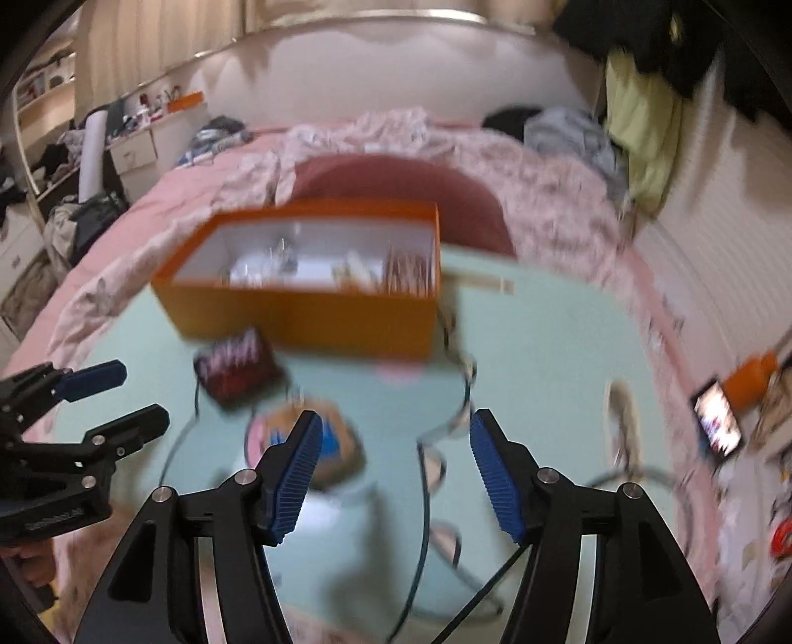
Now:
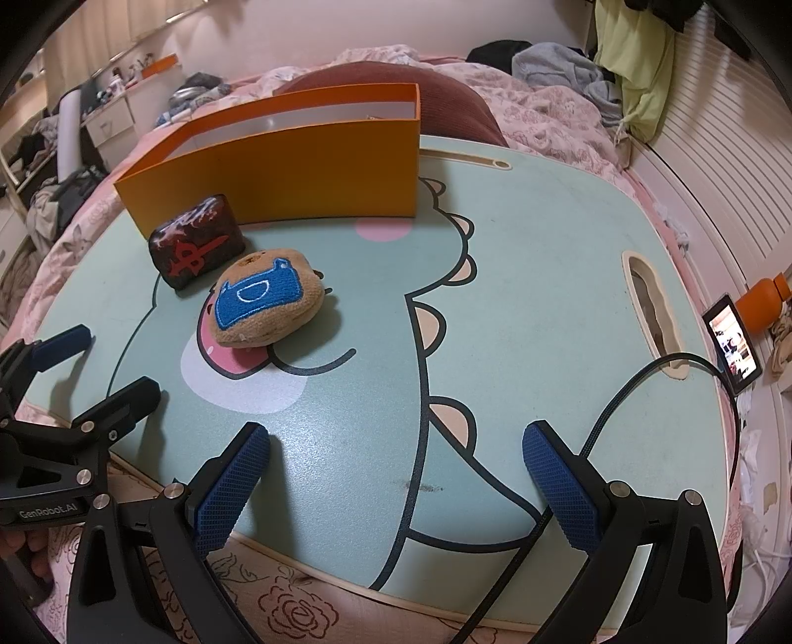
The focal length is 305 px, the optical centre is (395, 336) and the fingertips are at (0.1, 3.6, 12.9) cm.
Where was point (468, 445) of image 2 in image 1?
[454, 556]
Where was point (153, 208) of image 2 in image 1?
[188, 317]
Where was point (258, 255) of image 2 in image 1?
[301, 405]
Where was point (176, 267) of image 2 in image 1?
[221, 392]
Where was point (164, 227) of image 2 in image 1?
[209, 358]
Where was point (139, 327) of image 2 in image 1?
[185, 433]
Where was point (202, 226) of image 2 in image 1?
[245, 366]
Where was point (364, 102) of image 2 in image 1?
[386, 226]
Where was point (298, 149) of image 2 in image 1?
[330, 307]
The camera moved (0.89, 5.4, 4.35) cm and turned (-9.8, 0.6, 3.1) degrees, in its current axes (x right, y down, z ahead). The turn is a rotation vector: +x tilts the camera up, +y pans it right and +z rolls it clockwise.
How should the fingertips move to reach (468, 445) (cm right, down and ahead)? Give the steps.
Match in image 1: (454, 556)
Lens distortion: too large to triangulate
Estimated depth: about 11.1 cm
Right of the camera: about 2.8 cm
Down from the camera: about 4.2 cm
Offset = (right, down, depth) - fingertips = (2.8, 4.2, 11.1) - (0.1, 3.6, 12.9) = (2.7, 0.6, -1.8) cm
Between the fingers? maybe
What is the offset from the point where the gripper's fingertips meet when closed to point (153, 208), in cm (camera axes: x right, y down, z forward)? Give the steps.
Match in image 1: (188, 317)
Lens distortion: too large to triangulate
Estimated depth: about 16.4 cm
Right of the camera: about -18.8 cm
Down from the camera: about -9.9 cm
Offset = (right, down, depth) - fingertips = (-18.8, -9.9, 16.4) - (0.1, 3.6, 12.9) = (-18.9, -13.5, 3.5) cm
Between the fingers? no
